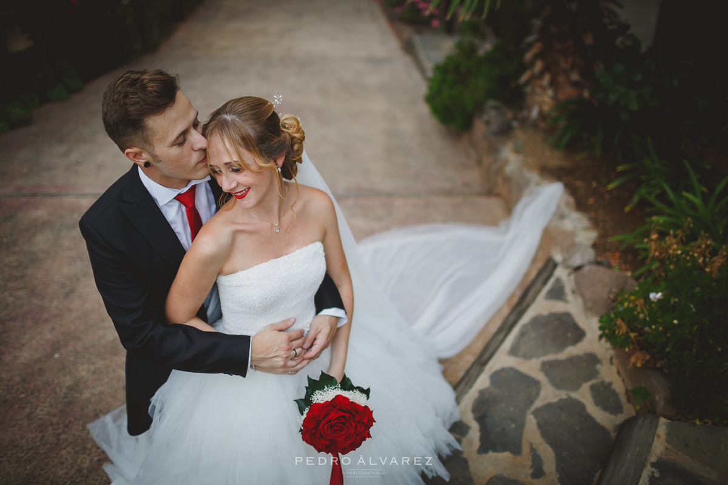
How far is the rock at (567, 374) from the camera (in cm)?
256.1
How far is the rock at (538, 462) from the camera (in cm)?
214.2
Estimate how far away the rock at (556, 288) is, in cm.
301.2
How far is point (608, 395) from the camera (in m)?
2.41
